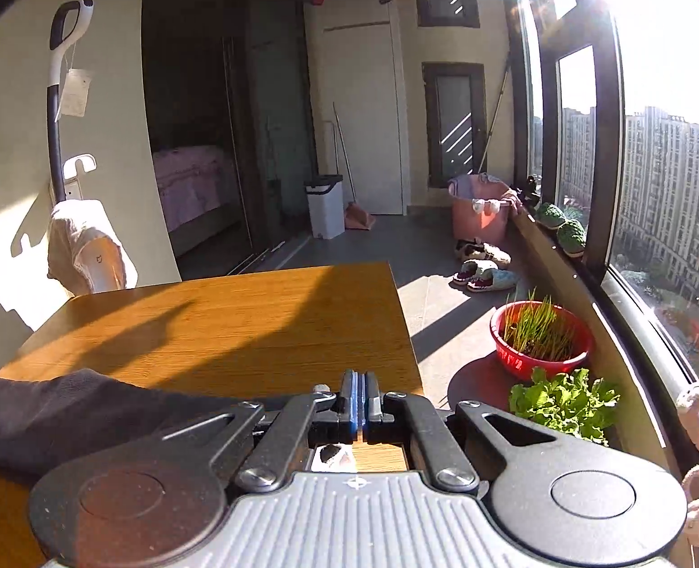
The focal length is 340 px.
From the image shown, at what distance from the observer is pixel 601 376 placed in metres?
0.72

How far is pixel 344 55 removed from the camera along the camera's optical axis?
206.6cm

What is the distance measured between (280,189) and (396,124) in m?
0.96

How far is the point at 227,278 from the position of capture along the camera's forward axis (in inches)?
18.55

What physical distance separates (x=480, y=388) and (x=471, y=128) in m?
1.97

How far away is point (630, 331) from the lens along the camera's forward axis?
675 mm

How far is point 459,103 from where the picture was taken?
2085 millimetres

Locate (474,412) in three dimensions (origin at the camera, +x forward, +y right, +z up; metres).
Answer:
(0.079, 0.033, -0.033)

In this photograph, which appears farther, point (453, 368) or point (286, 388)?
point (453, 368)

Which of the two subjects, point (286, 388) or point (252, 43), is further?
point (252, 43)

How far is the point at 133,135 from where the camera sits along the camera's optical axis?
2.688 feet

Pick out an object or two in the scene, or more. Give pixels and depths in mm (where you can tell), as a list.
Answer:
- garment (83, 417)
- pink bucket (479, 210): 1717 mm
- leafy plant (565, 404): 635 mm
- white bin (324, 206): 2080 mm

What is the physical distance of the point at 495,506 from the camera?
1.71 inches

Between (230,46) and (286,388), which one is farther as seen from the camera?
(230,46)

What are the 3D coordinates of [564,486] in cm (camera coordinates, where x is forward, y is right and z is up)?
(4.4, 4.0, -3.7)

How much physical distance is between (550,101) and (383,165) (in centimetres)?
131.1

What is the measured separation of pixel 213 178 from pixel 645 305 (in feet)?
8.03

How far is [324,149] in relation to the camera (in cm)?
239.7
